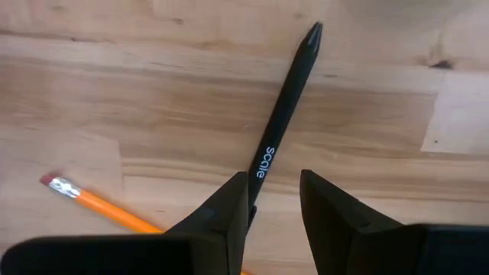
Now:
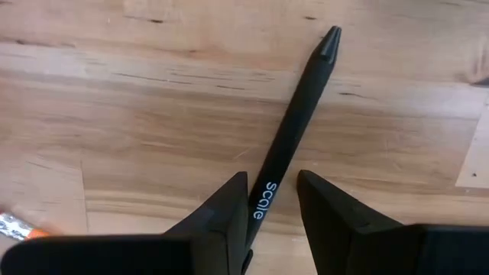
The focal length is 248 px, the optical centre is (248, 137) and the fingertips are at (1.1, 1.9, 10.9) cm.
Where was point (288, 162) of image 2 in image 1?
[283, 132]
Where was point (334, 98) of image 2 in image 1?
[318, 79]
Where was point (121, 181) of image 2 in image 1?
[150, 150]
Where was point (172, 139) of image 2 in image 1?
[191, 115]
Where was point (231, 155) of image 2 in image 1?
[237, 127]
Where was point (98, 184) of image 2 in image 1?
[132, 152]
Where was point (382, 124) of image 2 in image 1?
[359, 100]
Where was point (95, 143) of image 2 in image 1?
[129, 119]
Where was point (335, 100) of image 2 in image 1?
[320, 81]
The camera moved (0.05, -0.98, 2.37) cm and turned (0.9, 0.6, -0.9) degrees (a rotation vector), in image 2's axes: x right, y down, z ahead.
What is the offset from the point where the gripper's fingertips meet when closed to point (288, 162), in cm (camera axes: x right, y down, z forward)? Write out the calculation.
Match in image 1: (283, 132)
Lens distortion: small
Corrected for the turn = (283, 132) rotated by (-0.9, -0.6, 0.9) degrees = (280, 136)
Disparity in y = 136 - 162 = -26 px
Pixels from centre = 136 - 137 = -1 px
Depth = (focal length * move down - pixels from centre * move ahead) / disparity = (248 * (-0.98) - (-1) * 2.37) / (-26) = (-243.04 - (-2.37)) / (-26) = -240.67 / (-26) = 9.3 cm
Right of the camera = (x - centre x) * depth / focal length = (288 - 248) * 9.3 / 248 = 1.5 cm
Down from the camera = (y - centre y) * depth / focal length = (162 - 137) * 9.3 / 248 = 0.9 cm
Offset = (right, down, depth) - fingertips = (1.5, 0.9, 9.3) - (1.1, 1.9, 10.9) = (0.4, -1.0, -1.6) cm
Between the fingers? maybe
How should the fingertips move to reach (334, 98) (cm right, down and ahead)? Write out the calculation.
Match in image 1: (318, 79)
Lens distortion: small
Corrected for the turn = (318, 79) rotated by (-0.9, -0.6, 0.9) degrees = (316, 84)
Disparity in x = 316 - 334 = -18 px
Pixels from centre = 316 - 248 = 68 px
Depth = (focal length * move right - pixels from centre * move ahead) / disparity = (248 * 0.05 - 68 * 2.37) / (-18) = (12.4 - 161.16) / (-18) = -148.76 / (-18) = 8.3 cm
Right of the camera = (x - centre x) * depth / focal length = (334 - 248) * 8.3 / 248 = 2.9 cm
Down from the camera = (y - centre y) * depth / focal length = (98 - 137) * 8.3 / 248 = -1.3 cm
Offset = (right, down, depth) - fingertips = (2.9, -1.3, 8.3) - (1.1, 1.9, 10.9) = (1.8, -3.2, -2.6) cm
Between the fingers? no
